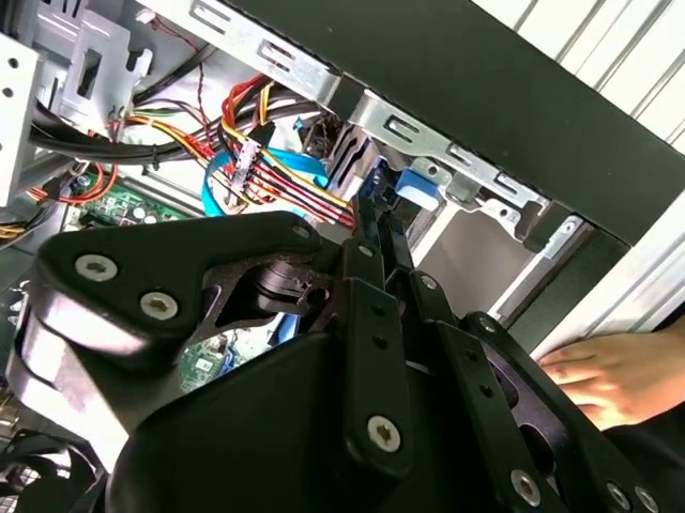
please estimate depth for point (563, 459)
(in cm) A rough figure will do. Answer in a sentence. By my estimate, point (563, 459) is 9 cm from the camera.
Measure how much further back point (289, 127) is relative to point (137, 245). (in cm) A rough figure will do. Answer in a sentence. Point (289, 127) is farther from the camera than point (137, 245) by 22 cm.
quick q: point (40, 72) farther from cam than point (121, 108)? (yes/no) No.
camera to point (511, 363) distance pls
(in cm) A rough figure will do. Answer in a sentence. By my estimate, point (511, 363) is 11 cm from the camera.
